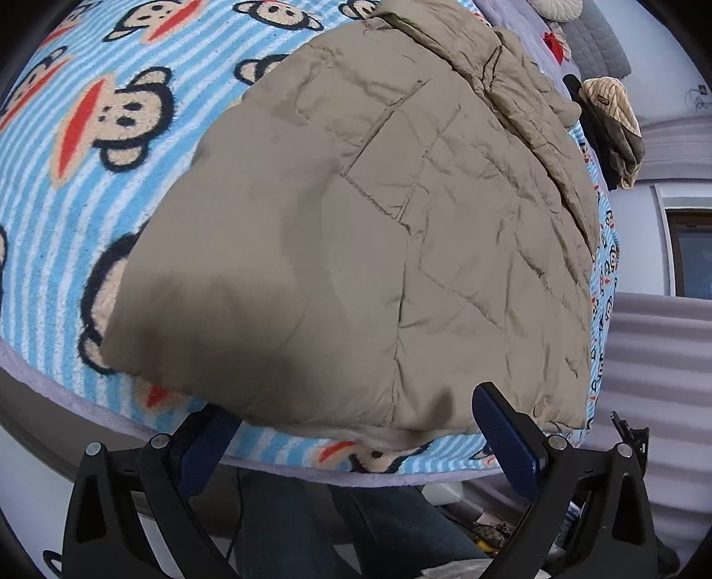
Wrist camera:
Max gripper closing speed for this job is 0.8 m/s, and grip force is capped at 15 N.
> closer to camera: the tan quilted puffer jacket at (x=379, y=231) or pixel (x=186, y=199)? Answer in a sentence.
From the camera's viewpoint, the closer of the tan quilted puffer jacket at (x=379, y=231) and pixel (x=186, y=199) is pixel (x=186, y=199).
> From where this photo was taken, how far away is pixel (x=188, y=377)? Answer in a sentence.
The depth of pixel (x=188, y=377) is 7.1 cm.
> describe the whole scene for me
A quilted garment is spread out on a bed covered with a cartoon monkey print, seen through a wide-angle lens. Two dark gripper fingers reach in from the bottom, and a person's legs in dark trousers are visible below the bed edge. Pale curtains and part of a window are on the right.
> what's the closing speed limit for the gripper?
0.8 m/s
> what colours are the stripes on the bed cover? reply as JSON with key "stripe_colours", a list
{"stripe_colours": ["blue", "white"]}
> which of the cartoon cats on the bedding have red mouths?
They're monkeys, not cats.
